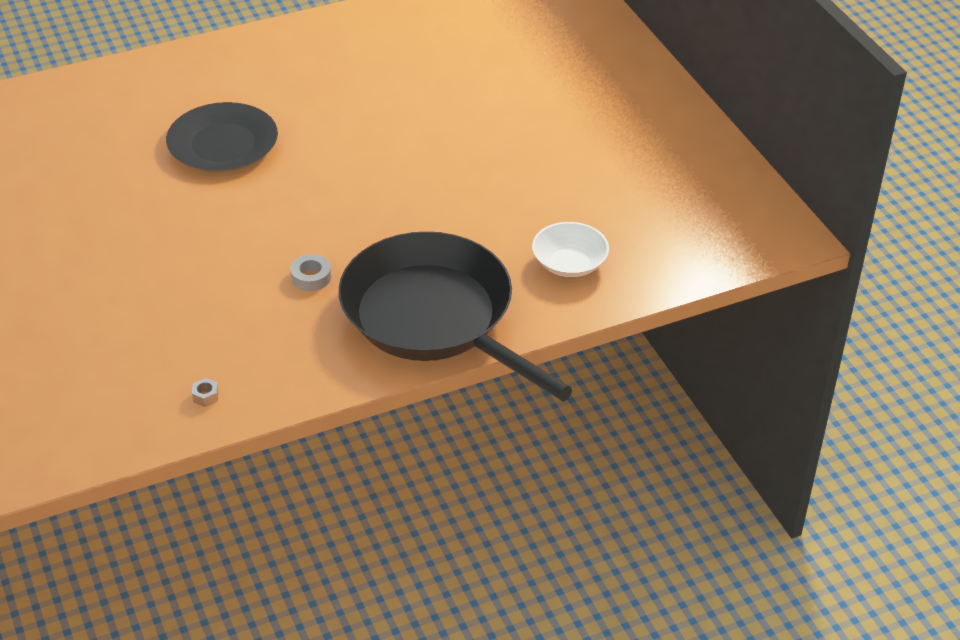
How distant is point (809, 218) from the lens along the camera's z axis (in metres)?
2.48

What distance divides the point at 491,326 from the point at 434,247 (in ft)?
0.65

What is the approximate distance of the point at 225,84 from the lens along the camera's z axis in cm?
270.6

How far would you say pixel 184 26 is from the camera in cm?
396.5

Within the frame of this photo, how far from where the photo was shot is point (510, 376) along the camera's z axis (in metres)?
3.14

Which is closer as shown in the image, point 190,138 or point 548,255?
point 548,255

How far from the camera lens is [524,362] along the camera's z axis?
2171 millimetres

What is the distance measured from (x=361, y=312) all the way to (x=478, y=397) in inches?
32.09

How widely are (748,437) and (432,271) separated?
807 millimetres

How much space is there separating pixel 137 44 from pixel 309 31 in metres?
1.22

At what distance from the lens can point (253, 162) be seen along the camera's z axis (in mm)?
2534

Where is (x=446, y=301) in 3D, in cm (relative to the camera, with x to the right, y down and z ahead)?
(-4.7, -2.6, 233.6)

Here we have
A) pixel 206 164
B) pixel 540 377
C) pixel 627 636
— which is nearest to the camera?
pixel 540 377

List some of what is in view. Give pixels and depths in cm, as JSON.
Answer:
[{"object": "bowl", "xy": [570, 248], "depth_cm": 241.9}, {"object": "pan", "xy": [434, 301], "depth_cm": 233.6}]

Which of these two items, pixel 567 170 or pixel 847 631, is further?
pixel 847 631

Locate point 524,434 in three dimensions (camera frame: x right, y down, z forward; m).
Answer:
(0.081, 0.209, 3.037)

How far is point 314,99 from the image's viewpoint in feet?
8.79

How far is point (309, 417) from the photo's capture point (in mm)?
2181
